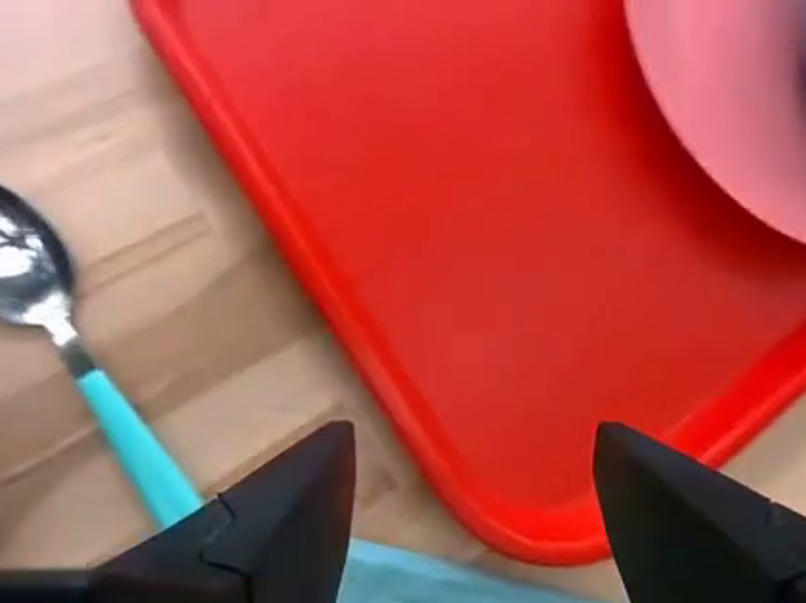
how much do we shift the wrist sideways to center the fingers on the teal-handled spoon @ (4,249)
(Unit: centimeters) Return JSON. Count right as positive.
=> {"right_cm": -16.5}
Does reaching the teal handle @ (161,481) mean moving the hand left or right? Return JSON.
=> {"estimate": "left"}
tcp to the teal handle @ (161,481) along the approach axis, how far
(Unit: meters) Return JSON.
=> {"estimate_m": 0.104}
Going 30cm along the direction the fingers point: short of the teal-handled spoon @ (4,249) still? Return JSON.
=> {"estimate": false}
